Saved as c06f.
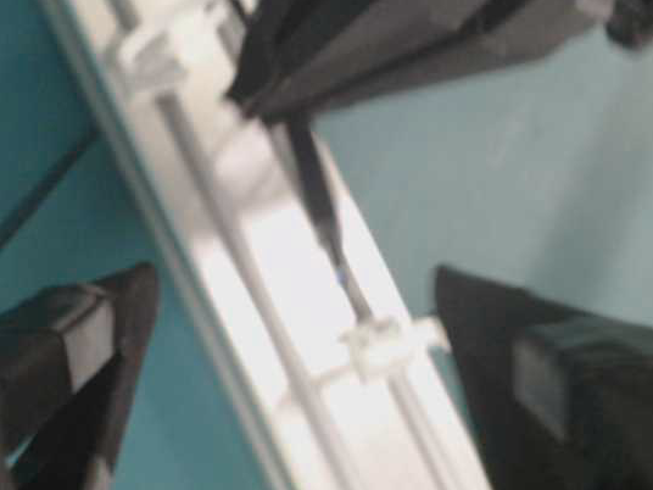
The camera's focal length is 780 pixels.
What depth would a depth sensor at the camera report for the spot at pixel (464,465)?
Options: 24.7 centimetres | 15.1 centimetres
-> 24.7 centimetres
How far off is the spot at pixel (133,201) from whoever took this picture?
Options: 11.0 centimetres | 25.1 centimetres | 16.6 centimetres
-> 25.1 centimetres
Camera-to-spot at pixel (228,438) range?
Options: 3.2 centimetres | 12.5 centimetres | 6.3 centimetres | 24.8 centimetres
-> 24.8 centimetres
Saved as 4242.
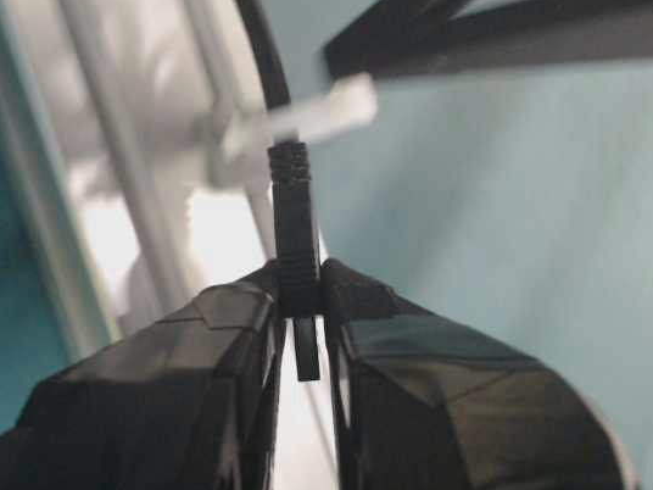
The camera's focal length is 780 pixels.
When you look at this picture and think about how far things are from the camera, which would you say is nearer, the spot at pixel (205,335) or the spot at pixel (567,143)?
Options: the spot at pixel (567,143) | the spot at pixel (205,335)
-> the spot at pixel (205,335)
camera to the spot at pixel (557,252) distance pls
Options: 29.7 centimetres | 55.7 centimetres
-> 29.7 centimetres
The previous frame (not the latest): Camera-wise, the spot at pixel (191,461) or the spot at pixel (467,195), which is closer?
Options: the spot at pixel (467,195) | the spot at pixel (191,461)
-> the spot at pixel (191,461)
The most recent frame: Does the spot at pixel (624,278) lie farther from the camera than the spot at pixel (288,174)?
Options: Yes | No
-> Yes
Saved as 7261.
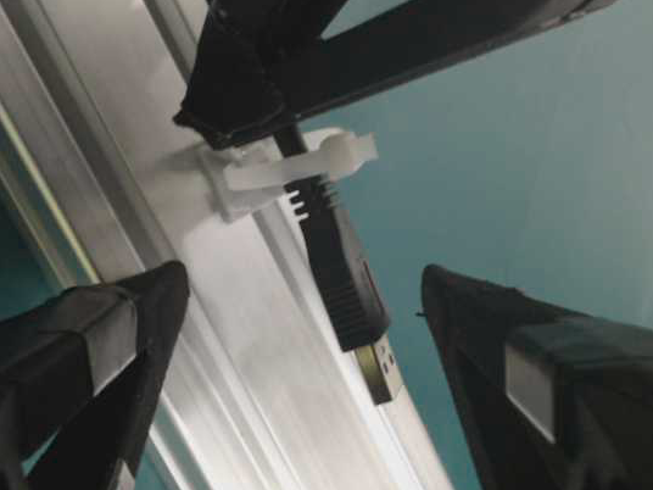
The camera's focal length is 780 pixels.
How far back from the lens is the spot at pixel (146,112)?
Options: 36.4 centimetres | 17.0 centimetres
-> 17.0 centimetres
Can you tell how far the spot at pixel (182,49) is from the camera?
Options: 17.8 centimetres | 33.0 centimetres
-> 17.8 centimetres
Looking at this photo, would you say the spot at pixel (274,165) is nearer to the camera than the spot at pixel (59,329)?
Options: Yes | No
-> No
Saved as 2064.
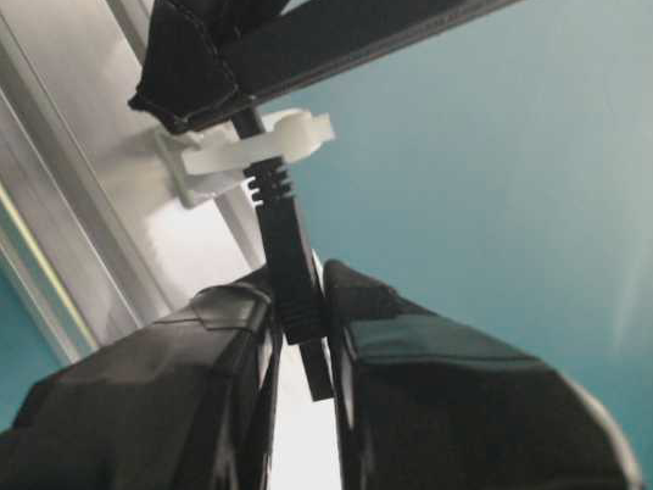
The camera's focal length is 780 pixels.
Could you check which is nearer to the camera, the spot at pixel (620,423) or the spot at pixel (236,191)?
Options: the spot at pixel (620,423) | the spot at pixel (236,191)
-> the spot at pixel (236,191)
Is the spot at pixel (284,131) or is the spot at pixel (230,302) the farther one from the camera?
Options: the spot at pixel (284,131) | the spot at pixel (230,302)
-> the spot at pixel (284,131)
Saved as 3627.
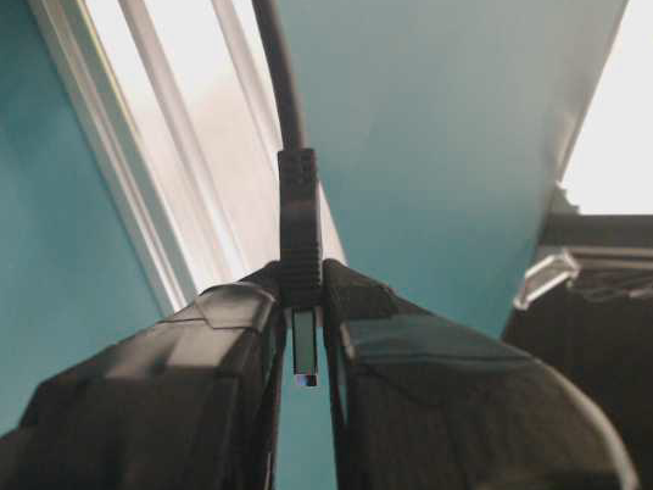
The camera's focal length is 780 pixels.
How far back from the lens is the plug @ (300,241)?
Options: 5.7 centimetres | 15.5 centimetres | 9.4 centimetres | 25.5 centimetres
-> 15.5 centimetres
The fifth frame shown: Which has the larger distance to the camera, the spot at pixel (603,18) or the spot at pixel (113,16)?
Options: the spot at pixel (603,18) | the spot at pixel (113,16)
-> the spot at pixel (603,18)
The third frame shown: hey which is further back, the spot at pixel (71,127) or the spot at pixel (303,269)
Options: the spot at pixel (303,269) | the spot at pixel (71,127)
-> the spot at pixel (303,269)
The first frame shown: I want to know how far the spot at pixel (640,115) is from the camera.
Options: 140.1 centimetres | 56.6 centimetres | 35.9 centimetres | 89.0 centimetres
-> 35.9 centimetres
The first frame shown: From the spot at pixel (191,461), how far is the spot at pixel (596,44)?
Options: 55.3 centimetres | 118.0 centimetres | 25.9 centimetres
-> 25.9 centimetres
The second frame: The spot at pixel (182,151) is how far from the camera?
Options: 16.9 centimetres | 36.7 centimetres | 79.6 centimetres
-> 16.9 centimetres
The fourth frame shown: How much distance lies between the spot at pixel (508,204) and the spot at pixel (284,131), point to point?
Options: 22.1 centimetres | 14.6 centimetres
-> 14.6 centimetres
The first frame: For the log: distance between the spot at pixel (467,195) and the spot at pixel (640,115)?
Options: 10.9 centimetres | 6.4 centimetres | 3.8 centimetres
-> 10.9 centimetres
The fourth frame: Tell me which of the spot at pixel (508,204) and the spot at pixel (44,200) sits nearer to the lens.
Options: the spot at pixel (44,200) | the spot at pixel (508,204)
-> the spot at pixel (44,200)
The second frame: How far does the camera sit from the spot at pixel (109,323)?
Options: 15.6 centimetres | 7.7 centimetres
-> 15.6 centimetres
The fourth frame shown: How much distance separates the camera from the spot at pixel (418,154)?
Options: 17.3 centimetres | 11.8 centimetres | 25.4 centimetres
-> 25.4 centimetres
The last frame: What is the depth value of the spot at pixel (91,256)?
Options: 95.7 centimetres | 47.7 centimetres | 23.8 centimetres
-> 23.8 centimetres
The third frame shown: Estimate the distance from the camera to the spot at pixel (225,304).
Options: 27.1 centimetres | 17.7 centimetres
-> 17.7 centimetres
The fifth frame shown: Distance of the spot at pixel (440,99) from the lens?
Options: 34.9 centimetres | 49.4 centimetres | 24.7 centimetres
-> 34.9 centimetres
